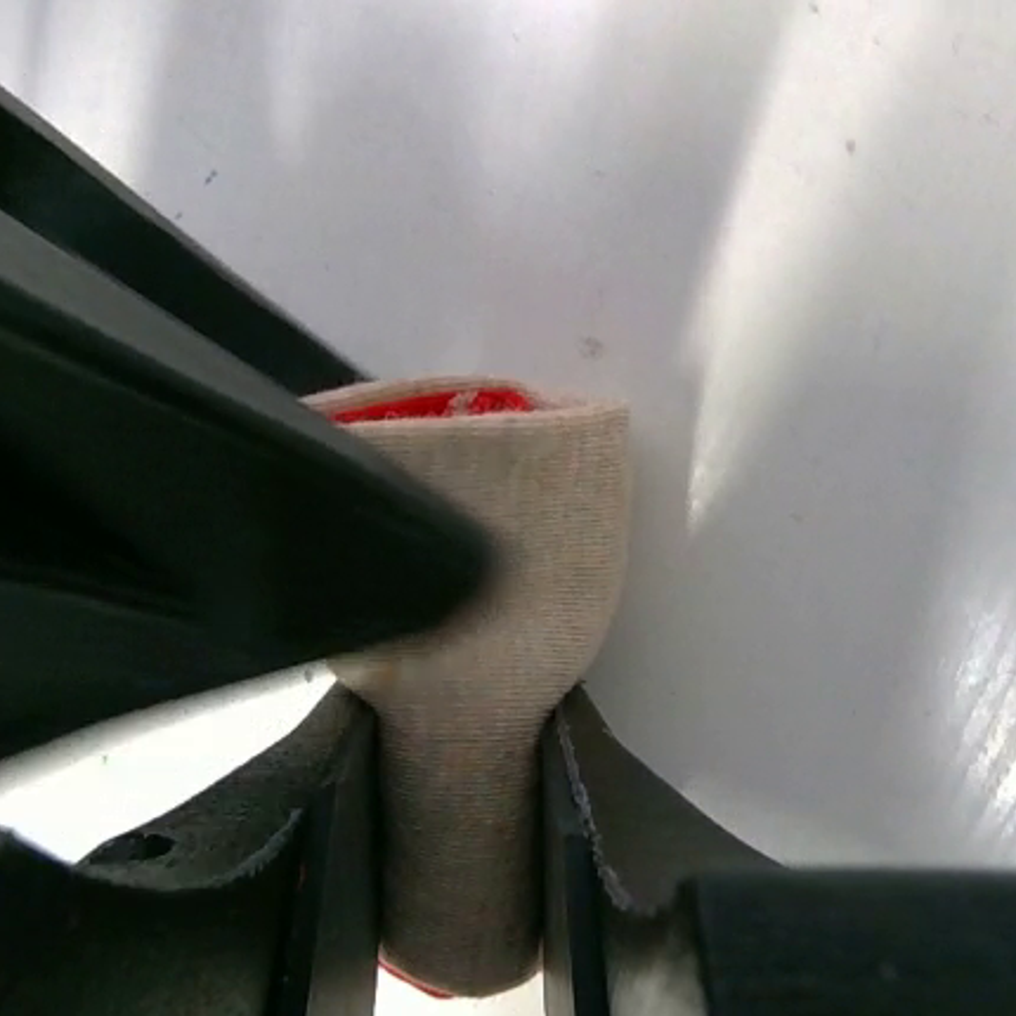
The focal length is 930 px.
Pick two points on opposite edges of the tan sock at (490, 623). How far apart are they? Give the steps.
Actual span ≈ 8.3 cm
Opposite edges: (464, 380), (528, 974)
Span in the image = √((528 - 464)² + (974 - 380)²) = 597 px
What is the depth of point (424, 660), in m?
0.114
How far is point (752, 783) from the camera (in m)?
0.144
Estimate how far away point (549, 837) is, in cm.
11.5
